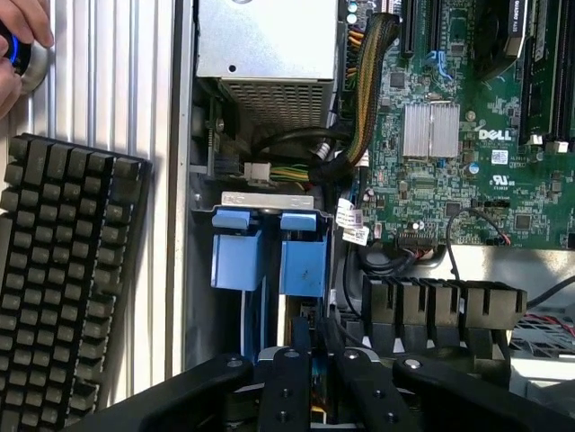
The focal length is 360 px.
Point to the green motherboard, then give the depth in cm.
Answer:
[449,172], 29.7 cm

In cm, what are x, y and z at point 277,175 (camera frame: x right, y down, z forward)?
(-0.6, -2.9, 23.2)

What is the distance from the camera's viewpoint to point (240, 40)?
159 millimetres

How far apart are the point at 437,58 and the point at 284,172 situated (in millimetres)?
165

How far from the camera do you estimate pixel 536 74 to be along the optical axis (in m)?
0.277

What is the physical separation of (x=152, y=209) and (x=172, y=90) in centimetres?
11.5

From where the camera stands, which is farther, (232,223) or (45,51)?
(45,51)

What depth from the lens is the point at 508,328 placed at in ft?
0.739

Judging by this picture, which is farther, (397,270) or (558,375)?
(397,270)

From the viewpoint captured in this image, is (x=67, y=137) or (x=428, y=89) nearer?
(x=428, y=89)

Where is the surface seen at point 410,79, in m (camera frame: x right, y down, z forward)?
(0.104, -0.118, 0.296)

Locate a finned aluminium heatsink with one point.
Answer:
[430,129]

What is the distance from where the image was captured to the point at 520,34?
22.3cm

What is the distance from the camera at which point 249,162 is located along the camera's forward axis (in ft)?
0.784

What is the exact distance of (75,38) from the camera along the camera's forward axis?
1.112 feet

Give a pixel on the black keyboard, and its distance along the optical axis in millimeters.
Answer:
[58,271], 313 millimeters

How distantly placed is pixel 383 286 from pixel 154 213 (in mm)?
226

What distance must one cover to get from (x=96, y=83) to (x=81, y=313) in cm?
21.9

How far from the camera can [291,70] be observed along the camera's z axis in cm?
15.8

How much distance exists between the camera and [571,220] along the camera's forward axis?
0.960 ft
